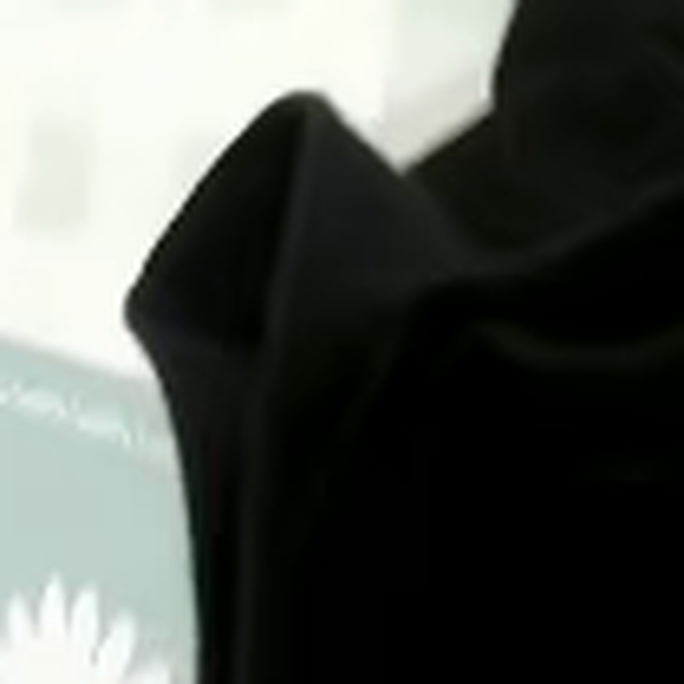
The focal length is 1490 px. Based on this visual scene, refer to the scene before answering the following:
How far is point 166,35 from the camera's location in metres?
0.494

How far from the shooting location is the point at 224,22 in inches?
18.74

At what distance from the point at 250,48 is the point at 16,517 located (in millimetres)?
189

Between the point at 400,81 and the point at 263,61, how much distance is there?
0.186 ft

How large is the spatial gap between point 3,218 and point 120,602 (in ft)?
0.506

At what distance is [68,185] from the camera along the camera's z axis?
0.523m

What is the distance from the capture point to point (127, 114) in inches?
19.88

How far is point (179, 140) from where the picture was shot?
486 mm

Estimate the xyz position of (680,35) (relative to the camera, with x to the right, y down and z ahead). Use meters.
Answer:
(0.076, -0.069, 0.353)

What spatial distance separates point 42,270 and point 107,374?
0.054 metres

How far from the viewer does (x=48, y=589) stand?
51.3 cm

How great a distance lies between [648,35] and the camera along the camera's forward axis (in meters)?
0.357

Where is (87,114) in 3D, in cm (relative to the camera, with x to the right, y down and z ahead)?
(-8.8, -7.9, 51.9)

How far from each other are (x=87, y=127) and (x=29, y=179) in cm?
3.6

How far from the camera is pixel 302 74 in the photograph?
1.481ft

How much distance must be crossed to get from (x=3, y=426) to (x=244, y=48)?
0.169 m

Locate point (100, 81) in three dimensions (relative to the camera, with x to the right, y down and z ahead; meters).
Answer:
(-0.083, -0.089, 0.516)

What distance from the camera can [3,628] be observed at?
1.734ft
